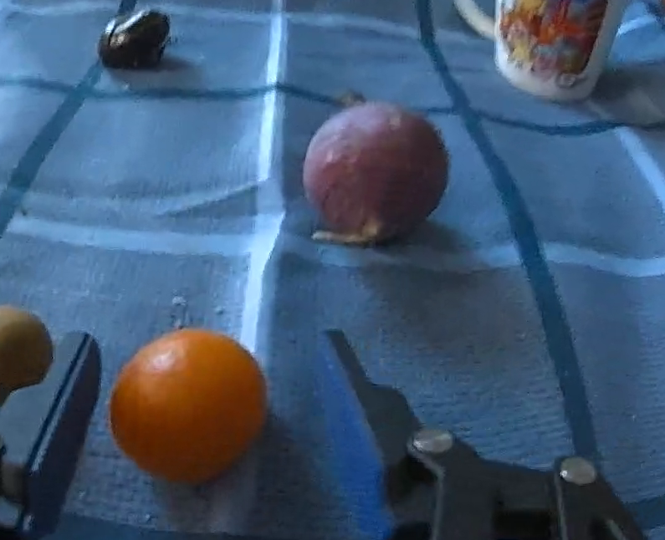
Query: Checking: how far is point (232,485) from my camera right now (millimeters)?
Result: about 119 millimeters
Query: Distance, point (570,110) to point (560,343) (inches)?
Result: about 7.2 inches
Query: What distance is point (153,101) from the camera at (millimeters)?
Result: about 233 millimeters
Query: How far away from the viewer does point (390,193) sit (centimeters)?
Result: about 15.9 centimeters
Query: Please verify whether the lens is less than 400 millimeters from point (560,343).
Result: yep
